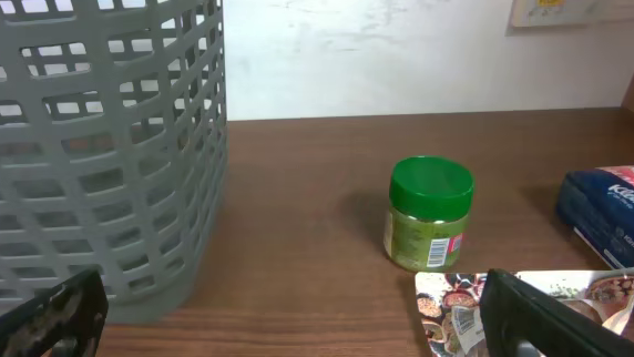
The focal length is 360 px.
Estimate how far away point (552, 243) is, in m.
0.337
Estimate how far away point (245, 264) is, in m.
0.328
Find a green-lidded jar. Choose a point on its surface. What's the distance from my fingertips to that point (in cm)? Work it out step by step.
Where the fingertips would meet: at (296, 288), depth ≈ 9.5 cm
Green-lidded jar: at (431, 181), depth ≈ 28.6 cm
Forward = object depth − fingertip depth = 28.6 − 9.5 = 19.1 cm
Right of the fingertips ≈ 10.8 cm
Down from the fingertips ≈ -1.5 cm
Straight-line distance = √(forward² + right² + down²) = √(19.1² + 10.8² + (-1.5)²) = 22.0 cm
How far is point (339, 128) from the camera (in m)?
0.576
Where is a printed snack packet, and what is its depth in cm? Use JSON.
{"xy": [600, 292], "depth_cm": 22.5}
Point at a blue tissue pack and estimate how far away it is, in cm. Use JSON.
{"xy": [606, 194], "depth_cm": 31.2}
